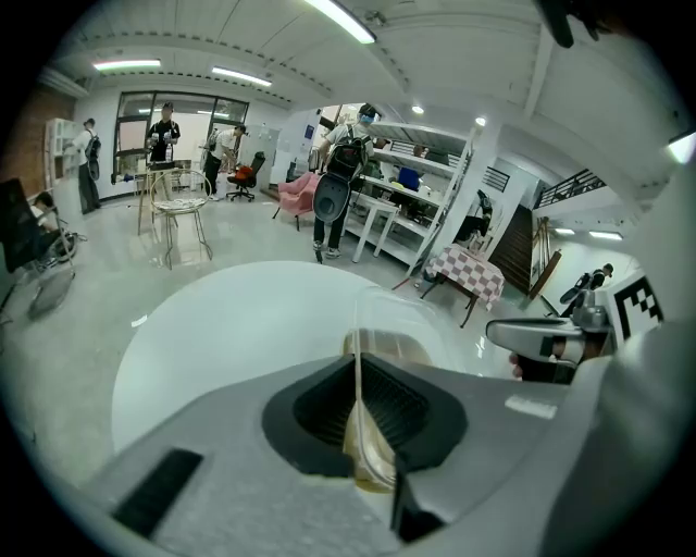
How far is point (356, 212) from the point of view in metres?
3.460

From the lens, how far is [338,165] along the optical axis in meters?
1.403

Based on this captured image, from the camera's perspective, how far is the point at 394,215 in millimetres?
2054

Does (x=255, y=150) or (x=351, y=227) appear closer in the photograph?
(x=351, y=227)

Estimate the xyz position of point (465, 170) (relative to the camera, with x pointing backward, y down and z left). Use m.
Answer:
(-1.782, -1.441, -1.593)

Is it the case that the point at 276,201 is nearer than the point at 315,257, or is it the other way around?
the point at 315,257

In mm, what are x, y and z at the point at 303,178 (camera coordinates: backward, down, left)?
(-2448, -1574, 782)

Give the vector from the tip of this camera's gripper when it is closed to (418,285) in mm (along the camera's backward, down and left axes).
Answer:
(-1716, 83, -769)

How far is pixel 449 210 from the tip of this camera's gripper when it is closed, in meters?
2.548

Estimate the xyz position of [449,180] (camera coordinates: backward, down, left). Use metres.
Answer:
(-1.997, -1.370, -1.435)

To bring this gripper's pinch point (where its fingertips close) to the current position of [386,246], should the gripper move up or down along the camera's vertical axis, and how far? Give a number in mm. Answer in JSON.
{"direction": "up", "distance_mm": 454}

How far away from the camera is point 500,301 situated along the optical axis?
2.478m

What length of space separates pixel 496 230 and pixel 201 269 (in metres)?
5.740

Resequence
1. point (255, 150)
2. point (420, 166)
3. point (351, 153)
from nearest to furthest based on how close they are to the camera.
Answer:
point (351, 153), point (420, 166), point (255, 150)

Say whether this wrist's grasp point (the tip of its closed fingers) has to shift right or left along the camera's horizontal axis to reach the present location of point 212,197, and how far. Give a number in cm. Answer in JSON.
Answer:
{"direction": "left", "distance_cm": 281.2}

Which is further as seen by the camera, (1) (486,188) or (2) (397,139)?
(1) (486,188)

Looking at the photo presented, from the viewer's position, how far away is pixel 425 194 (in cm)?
183.6

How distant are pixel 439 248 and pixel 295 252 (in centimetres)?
201.3

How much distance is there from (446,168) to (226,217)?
9.924 ft

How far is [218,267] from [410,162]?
2.577m

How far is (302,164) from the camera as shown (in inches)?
175.47

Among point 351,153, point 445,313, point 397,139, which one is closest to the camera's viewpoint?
point 351,153

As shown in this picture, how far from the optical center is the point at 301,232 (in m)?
2.285

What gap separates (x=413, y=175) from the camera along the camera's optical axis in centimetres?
229.9

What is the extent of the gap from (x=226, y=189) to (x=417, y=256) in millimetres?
4363

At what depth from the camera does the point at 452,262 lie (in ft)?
4.596

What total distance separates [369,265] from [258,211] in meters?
2.172
